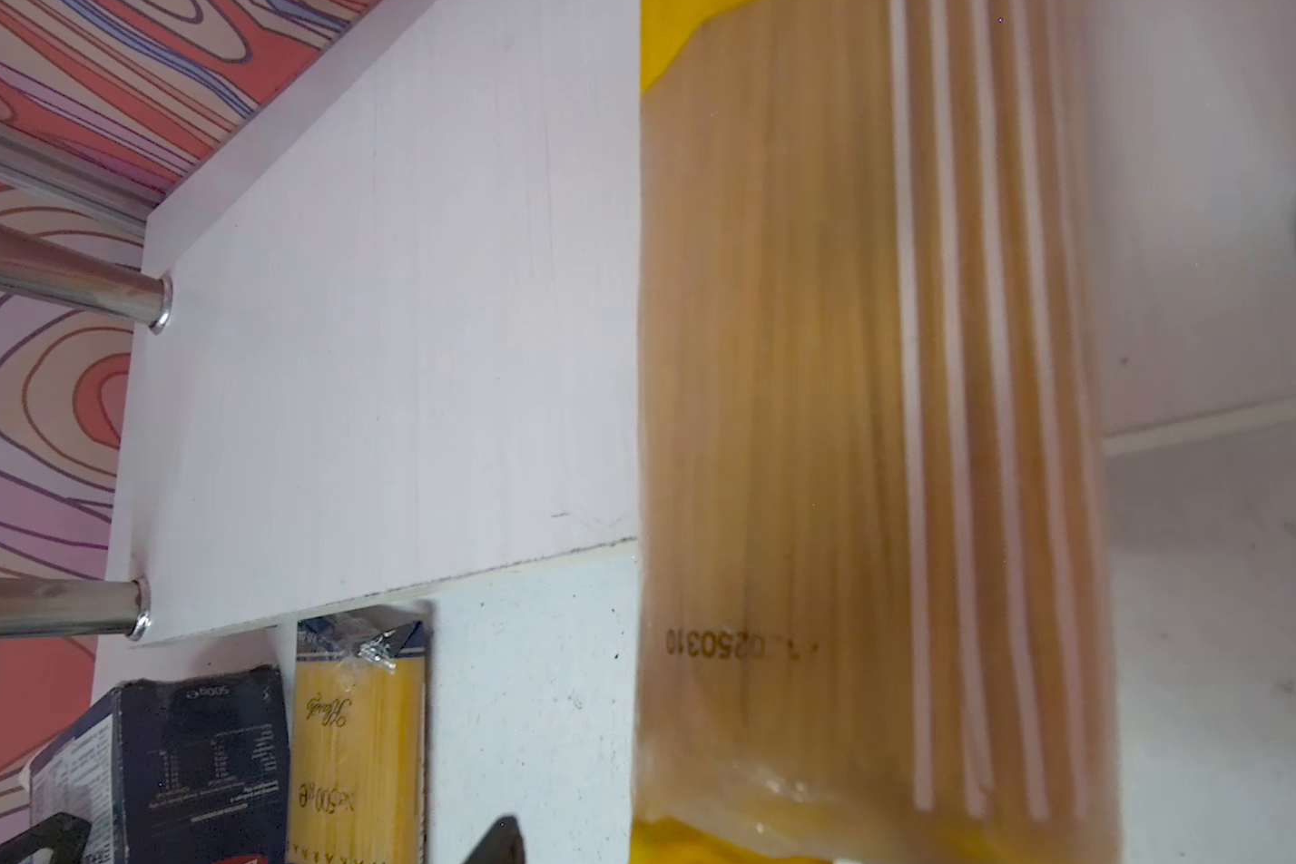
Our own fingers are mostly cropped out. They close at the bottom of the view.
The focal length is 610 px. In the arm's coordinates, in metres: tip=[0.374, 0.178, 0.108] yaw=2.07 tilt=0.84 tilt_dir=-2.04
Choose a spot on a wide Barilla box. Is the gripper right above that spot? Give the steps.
Wide Barilla box: pixel (170, 765)
Where the gripper would land: (702, 845)
Error right in the image ~ -0.334 m
Error up in the image ~ -0.032 m (measured in the arm's xy plane; from this camera angle, the point appears above the landing spot)
Image right, in the arm's axes = (cos(yaw), sin(yaw)) = (cos(2.07), sin(2.07)) = (-0.479, 0.878)
Image up, in the arm's axes = (-sin(yaw), cos(yaw)) = (-0.878, -0.479)
Move = error right * image right + error up * image up = -0.334 * (-0.479, 0.878) + (-0.032) * (-0.878, -0.479) = (0.188, -0.278) m
Goal = tip + move = (0.374, 0.178) + (0.188, -0.278) = (0.562, -0.100) m
Length of the move = sqrt(0.188**2 + (-0.278)**2) = 0.336 m
Lined up (within 0.02 m)? 0.336 >= 0.02, so no
